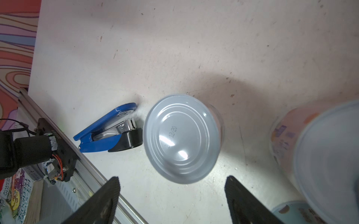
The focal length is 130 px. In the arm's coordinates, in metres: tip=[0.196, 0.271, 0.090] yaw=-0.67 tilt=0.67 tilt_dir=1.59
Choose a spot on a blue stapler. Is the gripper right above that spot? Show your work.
Blue stapler: pixel (108, 133)
Spot straight below the gripper: (180, 172)
Gap right in the image ~ -0.147 m
Gap up in the image ~ 0.020 m
Image right, in the arm's axes = (cos(yaw), sin(yaw)) = (cos(-0.67), sin(-0.67)) = (0.784, -0.621)
Image up, in the arm's axes = (-sin(yaw), cos(yaw)) = (0.621, 0.784)
Move = gap right * image right + gap up * image up = -0.147 * (0.784, -0.621) + 0.020 * (0.621, 0.784) = (-0.103, 0.107) m
Goal = tip + move = (0.196, 0.271) + (-0.103, 0.107) = (0.093, 0.378) m
Length of the move = sqrt((-0.103)**2 + 0.107**2) = 0.149 m
Lined up (within 0.02 m)? 0.149 >= 0.02, so no
